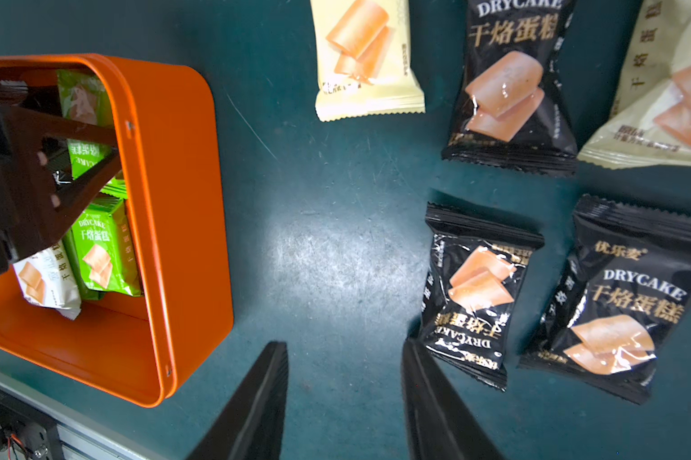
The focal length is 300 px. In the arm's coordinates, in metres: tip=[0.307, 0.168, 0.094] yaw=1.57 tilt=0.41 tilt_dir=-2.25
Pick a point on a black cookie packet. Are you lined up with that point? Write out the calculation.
Black cookie packet: at (479, 251)
Spot straight below the gripper: (390, 255)
Offset right in the image ≈ 0.043 m
Offset up in the image ≈ 0.015 m
Image right, in the arm's axes = (cos(yaw), sin(yaw)) = (cos(1.57), sin(1.57)) = (0.001, 1.000)
Image up, in the arm's axes = (-sin(yaw), cos(yaw)) = (-1.000, 0.001)
Move = offset right · image right + offset up · image up = 0.043 · (0.001, 1.000) + 0.015 · (-1.000, 0.001) = (-0.015, 0.043) m
Target = tip + move = (0.307, 0.168) + (-0.015, 0.043) = (0.292, 0.211) m
Length of the move = √((-0.015)² + 0.043²) = 0.046 m
Lined up (within 0.02 m)? 0.046 ≥ 0.02, so no
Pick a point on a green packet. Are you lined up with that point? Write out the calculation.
Green packet: at (101, 229)
Spot straight below the gripper: (390, 255)
Offset right in the image ≈ -0.189 m
Offset up in the image ≈ 0.003 m
Image right, in the arm's axes = (cos(yaw), sin(yaw)) = (cos(1.57), sin(1.57)) = (0.001, 1.000)
Image up, in the arm's axes = (-sin(yaw), cos(yaw)) = (-1.000, 0.001)
Move = offset right · image right + offset up · image up = -0.189 · (0.001, 1.000) + 0.003 · (-1.000, 0.001) = (-0.003, -0.189) m
Target = tip + move = (0.307, 0.168) + (-0.003, -0.189) = (0.304, -0.021) m
Length of the move = √((-0.003)² + (-0.189)²) = 0.189 m
Lined up (within 0.02 m)? 0.189 ≥ 0.02, so no
